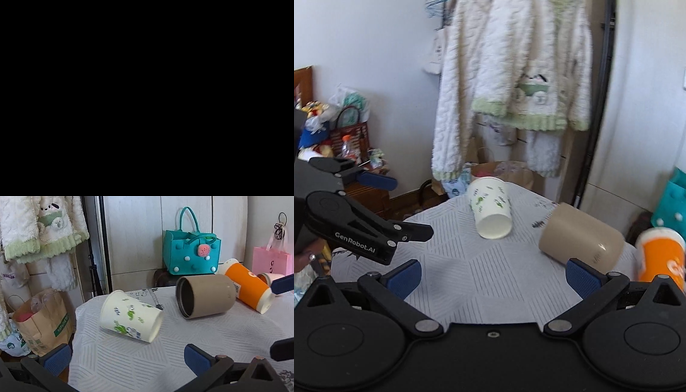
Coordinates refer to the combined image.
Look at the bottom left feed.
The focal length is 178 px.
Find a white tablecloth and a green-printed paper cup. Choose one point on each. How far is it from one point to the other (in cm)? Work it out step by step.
White tablecloth: at (230, 338), depth ≈ 25.9 cm
Green-printed paper cup: at (131, 319), depth ≈ 25.3 cm
Offset in the image plane ≈ 17.4 cm
Depth offset = 25.9 - 25.3 = 0.6 cm
Distance = √(offset in the image plane² + depth offset²) = √(17.4² + 0.6²) = 17.4 cm
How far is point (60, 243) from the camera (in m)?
0.593
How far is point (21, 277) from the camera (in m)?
1.011
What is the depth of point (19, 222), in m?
0.414
